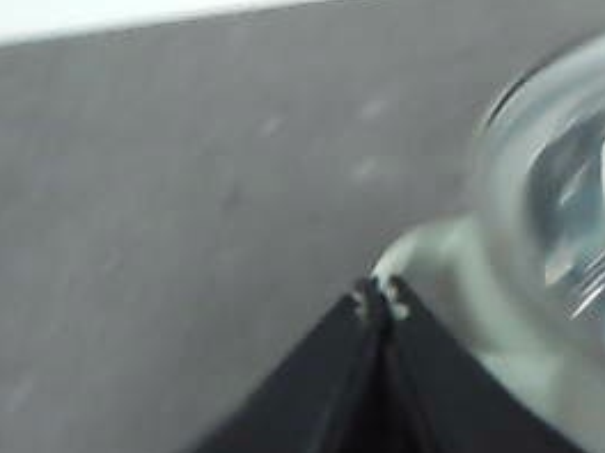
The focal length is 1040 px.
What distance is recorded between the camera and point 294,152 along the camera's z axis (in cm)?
60.0

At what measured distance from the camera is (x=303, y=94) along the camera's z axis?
655 millimetres

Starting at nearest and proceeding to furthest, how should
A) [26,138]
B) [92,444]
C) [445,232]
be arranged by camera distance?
[445,232] → [92,444] → [26,138]

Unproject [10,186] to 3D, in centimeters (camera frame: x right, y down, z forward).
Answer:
(-16.5, -2.4, 60.6)

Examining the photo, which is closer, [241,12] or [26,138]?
[26,138]

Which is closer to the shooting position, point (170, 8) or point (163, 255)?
point (163, 255)

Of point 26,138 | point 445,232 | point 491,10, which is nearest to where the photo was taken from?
point 445,232

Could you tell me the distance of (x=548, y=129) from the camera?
1.160 feet

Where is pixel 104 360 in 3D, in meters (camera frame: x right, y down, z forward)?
(-0.086, 0.058, 0.476)

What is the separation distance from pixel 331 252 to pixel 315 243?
11 mm

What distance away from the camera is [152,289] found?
0.512m

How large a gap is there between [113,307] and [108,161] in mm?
137

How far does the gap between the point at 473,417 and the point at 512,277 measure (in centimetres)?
18.9

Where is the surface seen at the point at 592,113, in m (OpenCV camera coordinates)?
(0.104, -0.040, 0.366)

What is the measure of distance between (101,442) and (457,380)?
353 millimetres

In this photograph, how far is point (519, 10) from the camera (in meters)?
0.728

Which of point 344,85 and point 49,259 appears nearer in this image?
point 49,259

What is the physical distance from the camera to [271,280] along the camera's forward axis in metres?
0.505

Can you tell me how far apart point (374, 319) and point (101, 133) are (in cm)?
54.7

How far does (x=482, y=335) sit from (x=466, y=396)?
0.193 meters

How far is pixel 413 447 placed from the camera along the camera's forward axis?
0.321 ft

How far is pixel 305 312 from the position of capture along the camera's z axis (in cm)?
48.3

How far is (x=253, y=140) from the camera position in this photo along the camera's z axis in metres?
0.616
